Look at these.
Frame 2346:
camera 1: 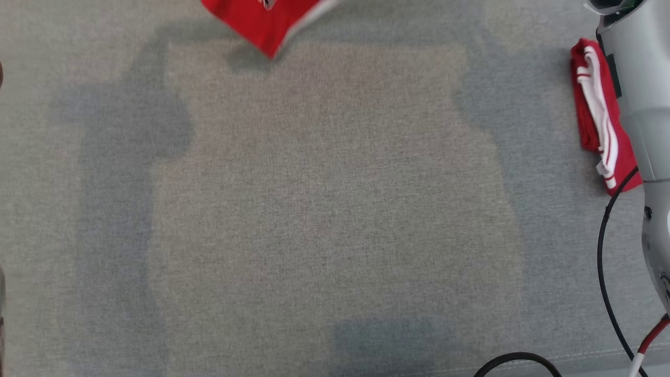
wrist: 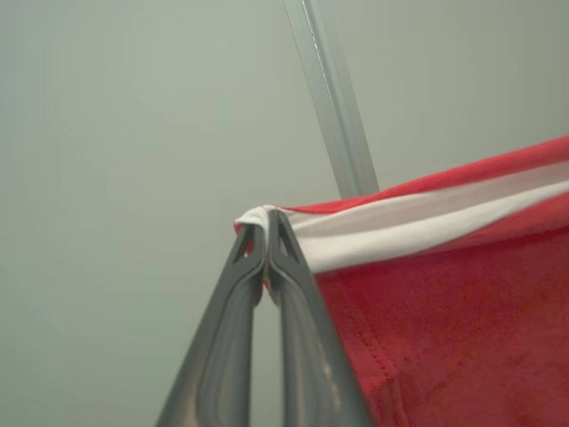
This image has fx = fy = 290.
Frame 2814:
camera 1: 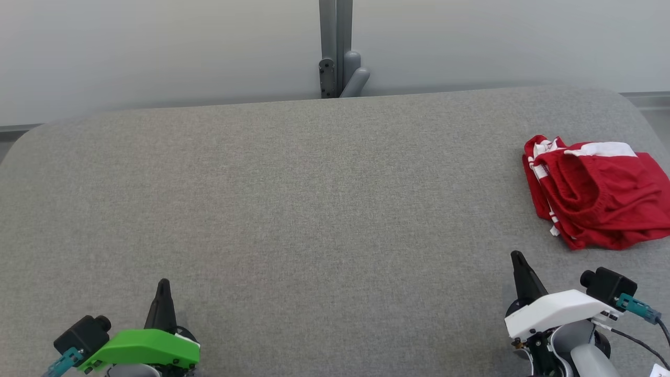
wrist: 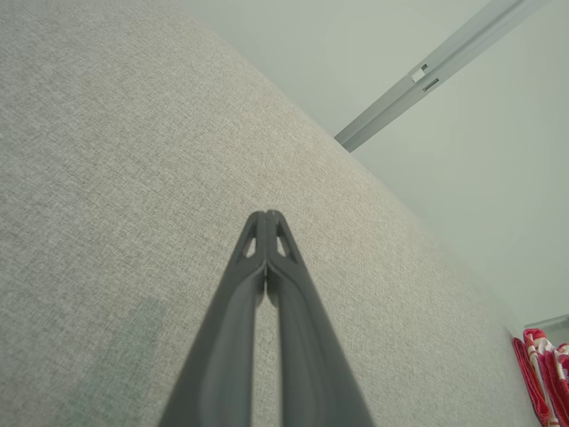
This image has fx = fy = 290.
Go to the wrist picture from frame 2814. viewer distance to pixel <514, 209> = 30.4 in
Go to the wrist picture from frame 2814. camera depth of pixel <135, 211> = 5.8 in
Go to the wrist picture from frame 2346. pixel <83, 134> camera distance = 12.6 in
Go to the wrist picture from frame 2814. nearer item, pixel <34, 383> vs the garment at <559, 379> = pixel <34, 383>
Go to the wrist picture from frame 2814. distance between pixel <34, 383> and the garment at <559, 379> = 20.2 in
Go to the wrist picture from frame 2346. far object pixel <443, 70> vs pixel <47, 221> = pixel <443, 70>
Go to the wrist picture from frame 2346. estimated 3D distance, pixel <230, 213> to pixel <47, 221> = 8.6 in
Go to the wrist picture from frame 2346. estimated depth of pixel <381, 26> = 17.4 in
